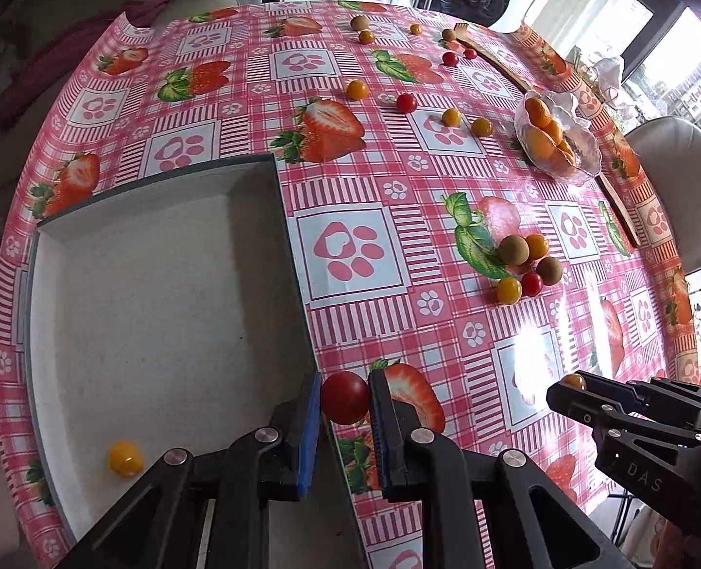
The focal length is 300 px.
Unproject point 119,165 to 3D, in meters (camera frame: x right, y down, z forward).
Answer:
(-0.214, -0.116, 0.202)

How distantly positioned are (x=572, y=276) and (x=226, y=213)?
12.36 inches

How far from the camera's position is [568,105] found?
293 mm

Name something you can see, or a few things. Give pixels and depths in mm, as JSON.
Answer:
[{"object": "red cherry tomato", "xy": [344, 397], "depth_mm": 107}, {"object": "yellow tomato", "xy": [124, 458], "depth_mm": 118}]

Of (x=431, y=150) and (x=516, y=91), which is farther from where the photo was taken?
(x=516, y=91)

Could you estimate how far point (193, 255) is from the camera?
18.5 centimetres

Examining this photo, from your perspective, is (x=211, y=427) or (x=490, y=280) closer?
(x=211, y=427)

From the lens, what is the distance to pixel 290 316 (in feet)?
0.604

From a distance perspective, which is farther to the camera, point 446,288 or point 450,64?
point 450,64

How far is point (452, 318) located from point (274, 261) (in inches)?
5.09

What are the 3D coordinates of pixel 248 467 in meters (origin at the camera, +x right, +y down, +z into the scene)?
(-0.025, 0.045, 0.061)

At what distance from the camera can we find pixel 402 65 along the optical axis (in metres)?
0.298

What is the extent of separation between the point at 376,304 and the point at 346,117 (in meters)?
0.178

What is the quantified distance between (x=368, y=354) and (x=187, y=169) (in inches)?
6.87

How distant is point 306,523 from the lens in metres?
0.144

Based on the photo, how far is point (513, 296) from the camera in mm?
201

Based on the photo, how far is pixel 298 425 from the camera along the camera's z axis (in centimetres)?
8.2

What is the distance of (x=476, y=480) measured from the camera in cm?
6.2
